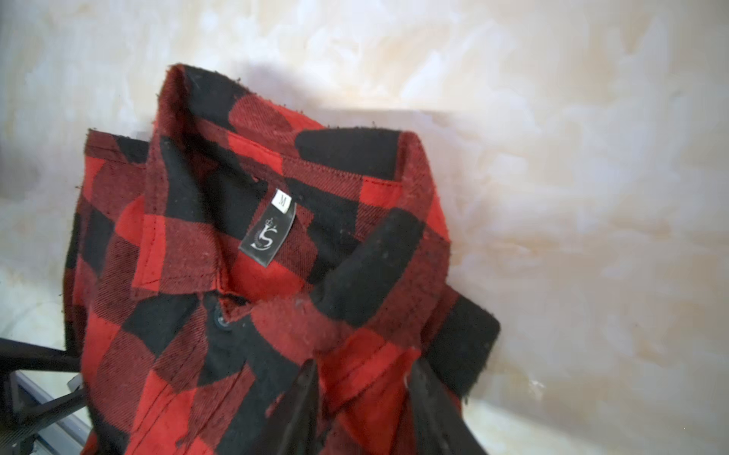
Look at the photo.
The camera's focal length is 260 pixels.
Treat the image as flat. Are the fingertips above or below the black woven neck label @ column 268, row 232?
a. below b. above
a
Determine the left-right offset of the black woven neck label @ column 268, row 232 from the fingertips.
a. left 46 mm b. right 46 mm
a
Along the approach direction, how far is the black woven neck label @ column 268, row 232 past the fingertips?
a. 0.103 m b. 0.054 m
b
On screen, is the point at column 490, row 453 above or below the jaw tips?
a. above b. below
b
